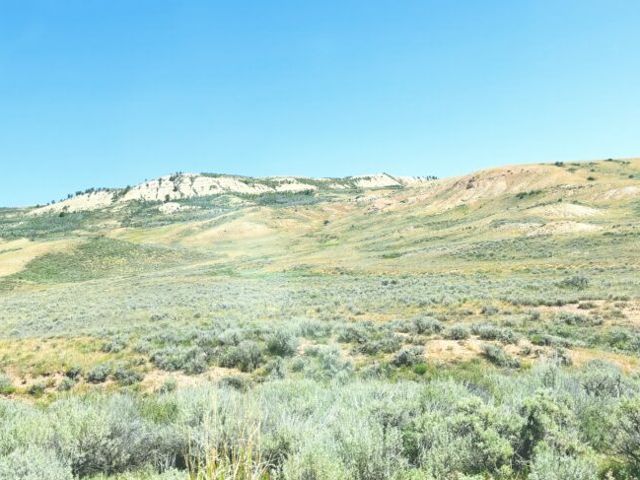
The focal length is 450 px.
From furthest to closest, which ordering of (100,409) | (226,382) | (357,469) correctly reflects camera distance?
(226,382), (100,409), (357,469)

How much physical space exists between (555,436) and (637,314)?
1879 cm

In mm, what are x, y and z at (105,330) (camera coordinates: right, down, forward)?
(-10889, 4562, 23543)

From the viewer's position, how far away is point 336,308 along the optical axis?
26938mm

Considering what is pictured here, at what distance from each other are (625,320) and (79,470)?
21.6 m

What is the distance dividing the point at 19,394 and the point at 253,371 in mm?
7351

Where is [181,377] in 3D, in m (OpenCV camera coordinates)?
(-4.54, 4.51, 15.37)

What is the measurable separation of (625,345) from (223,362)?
14.7 m

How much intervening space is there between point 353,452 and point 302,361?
9.69 m

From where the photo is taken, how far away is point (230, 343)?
18029mm

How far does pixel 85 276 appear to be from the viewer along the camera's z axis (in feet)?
265

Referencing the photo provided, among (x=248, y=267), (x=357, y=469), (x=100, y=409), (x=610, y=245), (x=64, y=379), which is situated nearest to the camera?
(x=357, y=469)

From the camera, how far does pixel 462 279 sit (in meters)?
39.9

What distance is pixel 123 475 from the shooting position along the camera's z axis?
265 inches

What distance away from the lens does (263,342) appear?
1764 centimetres

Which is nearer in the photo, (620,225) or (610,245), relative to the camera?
(610,245)

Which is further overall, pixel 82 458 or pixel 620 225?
pixel 620 225

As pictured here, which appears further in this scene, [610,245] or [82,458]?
[610,245]

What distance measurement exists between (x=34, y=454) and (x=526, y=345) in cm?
1526

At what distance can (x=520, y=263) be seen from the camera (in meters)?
45.9

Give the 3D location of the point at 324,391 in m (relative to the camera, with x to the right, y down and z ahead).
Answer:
(0.13, 3.12, 9.49)

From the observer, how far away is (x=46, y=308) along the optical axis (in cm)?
4218

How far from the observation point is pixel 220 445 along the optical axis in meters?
5.78
